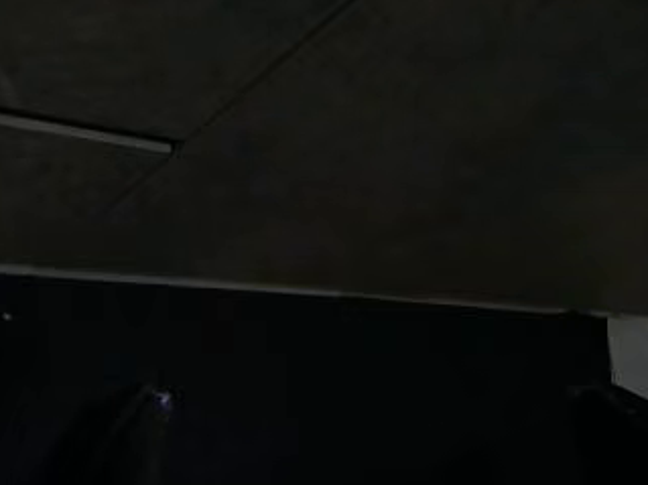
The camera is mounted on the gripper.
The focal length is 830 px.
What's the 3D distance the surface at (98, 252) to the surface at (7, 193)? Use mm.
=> 135 millimetres
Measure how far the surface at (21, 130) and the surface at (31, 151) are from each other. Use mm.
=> 27 millimetres
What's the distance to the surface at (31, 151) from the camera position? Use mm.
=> 450 millimetres
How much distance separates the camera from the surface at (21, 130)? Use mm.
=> 425 millimetres
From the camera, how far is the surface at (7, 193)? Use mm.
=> 505 millimetres
